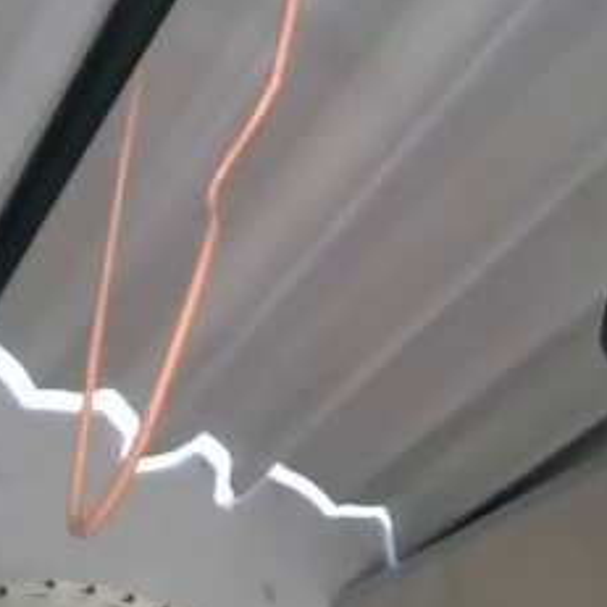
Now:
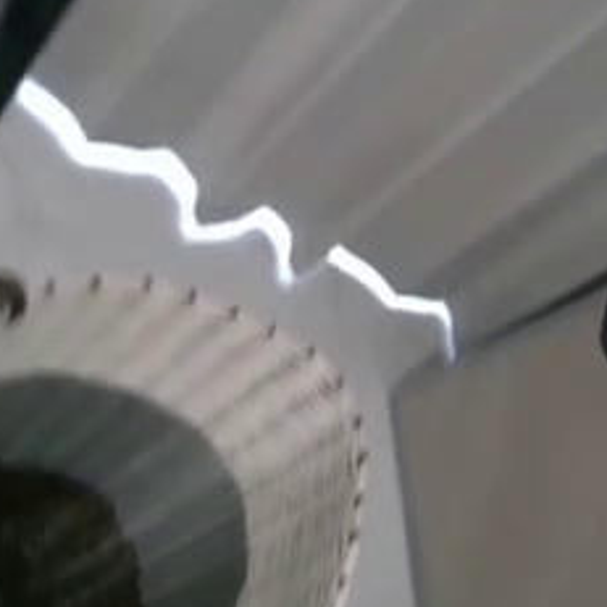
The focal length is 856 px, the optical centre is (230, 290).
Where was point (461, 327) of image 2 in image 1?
[400, 529]
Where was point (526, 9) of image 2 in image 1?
[409, 268]
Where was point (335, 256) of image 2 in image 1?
[274, 472]
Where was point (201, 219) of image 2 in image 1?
[143, 451]
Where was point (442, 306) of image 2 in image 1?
[382, 510]
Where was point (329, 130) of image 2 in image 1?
[252, 368]
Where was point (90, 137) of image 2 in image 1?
[39, 386]
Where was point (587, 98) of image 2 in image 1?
[477, 333]
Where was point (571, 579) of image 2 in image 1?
out of view
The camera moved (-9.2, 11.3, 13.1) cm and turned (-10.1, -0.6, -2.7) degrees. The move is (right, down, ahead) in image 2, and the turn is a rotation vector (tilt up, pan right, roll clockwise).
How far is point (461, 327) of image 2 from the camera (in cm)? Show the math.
In image 1: (400, 529)
Lens distortion: small
Without the rotation = (400, 529) rotated by (10.1, 0.6, 2.7) degrees = (396, 380)
Parallax in x = 396 - 461 = -65 px
Pixels from centre = 396 - 230 = 166 px
Depth = (focal length * move right - pixels from centre * move ahead) / parallax = (856 * (-9.2) - 166 * 13.1) / (-65) = (-7875.2 - 2174.6) / (-65) = -10049.8 / (-65) = 154.6 cm
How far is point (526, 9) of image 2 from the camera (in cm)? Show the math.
In image 1: (409, 268)
Lens distortion: small
Without the rotation = (409, 268) rotated by (10.1, 0.6, 2.7) degrees = (426, 124)
Parallax in y = 124 - 9 = 115 px
Pixels from centre = 124 - 290 = -166 px
Depth = (focal length * move down - pixels from centre * move ahead) / parallax = (856 * 11.3 - (-166) * 13.1) / 115 = (9672.8 - (-2174.6)) / 115 = 11847.4 / 115 = 103.0 cm
